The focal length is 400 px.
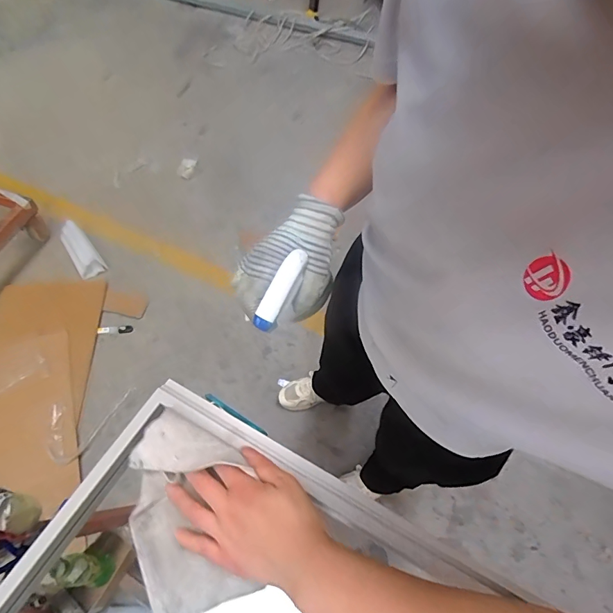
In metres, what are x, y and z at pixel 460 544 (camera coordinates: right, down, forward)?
(0.431, 0.673, 1.108)

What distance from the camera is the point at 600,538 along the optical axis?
1116 mm

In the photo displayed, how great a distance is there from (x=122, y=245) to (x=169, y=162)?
530mm

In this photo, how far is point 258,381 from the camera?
54.10 inches

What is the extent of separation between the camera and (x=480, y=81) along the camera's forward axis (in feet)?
0.692

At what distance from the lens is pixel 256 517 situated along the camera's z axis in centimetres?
31.9

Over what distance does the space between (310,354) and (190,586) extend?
1072mm

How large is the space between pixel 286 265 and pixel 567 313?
0.249m

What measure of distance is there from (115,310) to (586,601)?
1.735 meters

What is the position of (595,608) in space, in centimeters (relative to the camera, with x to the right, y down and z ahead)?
(78.7, 82.6, 107.4)

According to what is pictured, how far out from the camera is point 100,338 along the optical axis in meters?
1.435

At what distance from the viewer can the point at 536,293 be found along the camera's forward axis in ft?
0.693

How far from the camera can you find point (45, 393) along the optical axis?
51.86 inches

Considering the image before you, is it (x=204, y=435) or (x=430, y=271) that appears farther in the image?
(x=204, y=435)

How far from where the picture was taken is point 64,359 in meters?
1.386

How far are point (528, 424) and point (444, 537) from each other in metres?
1.077

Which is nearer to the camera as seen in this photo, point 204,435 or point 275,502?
point 275,502

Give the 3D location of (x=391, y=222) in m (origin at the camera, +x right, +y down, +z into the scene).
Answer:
(0.068, -0.067, 0.334)

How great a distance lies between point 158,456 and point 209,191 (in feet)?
5.368

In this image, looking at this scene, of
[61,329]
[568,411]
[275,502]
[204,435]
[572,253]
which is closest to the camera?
[572,253]

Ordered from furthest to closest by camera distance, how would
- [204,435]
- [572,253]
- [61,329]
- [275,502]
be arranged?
[61,329] → [204,435] → [275,502] → [572,253]

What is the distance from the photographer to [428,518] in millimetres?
1153

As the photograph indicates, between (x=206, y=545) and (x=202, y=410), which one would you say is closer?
(x=206, y=545)
